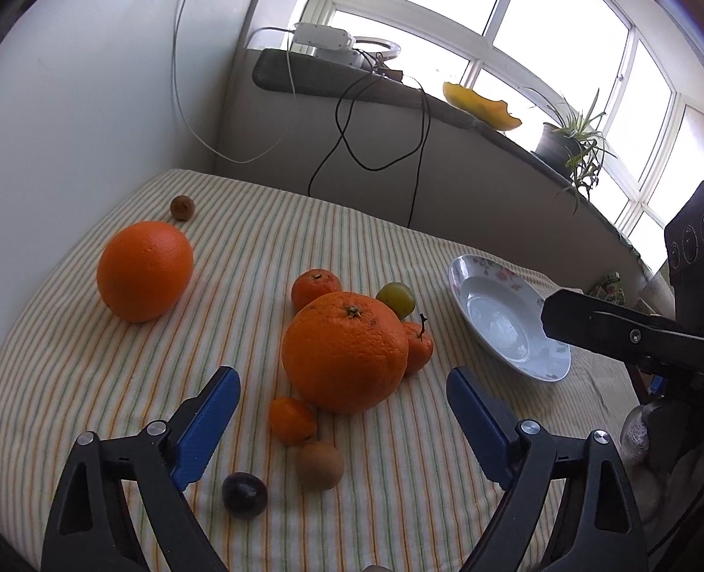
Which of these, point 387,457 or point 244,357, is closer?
point 387,457

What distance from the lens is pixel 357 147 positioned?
1.576 feet

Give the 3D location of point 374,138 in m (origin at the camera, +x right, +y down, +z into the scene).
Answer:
(0.042, -0.272, 0.469)

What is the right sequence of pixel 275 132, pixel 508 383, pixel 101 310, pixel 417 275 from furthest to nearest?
pixel 275 132 > pixel 417 275 > pixel 508 383 > pixel 101 310

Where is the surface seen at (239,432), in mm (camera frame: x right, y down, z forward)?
(-61, 80, 131)

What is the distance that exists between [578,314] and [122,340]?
0.785 feet

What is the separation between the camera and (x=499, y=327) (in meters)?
0.274

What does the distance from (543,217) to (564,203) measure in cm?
7.7

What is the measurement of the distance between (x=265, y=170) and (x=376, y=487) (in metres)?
0.535

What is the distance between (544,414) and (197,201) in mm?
425

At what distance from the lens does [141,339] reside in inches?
5.65

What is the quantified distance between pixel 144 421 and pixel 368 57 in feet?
2.140

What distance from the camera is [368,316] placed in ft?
0.491

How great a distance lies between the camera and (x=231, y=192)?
30.7 centimetres

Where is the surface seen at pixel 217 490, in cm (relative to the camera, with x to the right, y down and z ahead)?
(-6.7, 10.2, 10.1)

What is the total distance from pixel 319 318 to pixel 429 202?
0.495 m

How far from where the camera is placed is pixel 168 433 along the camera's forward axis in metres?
0.060

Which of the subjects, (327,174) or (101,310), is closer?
(101,310)

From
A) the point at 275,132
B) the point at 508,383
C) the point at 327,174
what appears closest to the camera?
the point at 508,383

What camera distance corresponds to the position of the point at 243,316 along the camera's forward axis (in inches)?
7.49

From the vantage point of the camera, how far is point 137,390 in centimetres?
12.0

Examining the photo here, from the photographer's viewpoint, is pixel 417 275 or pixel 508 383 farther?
pixel 417 275

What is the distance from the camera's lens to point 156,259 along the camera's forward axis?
141 mm
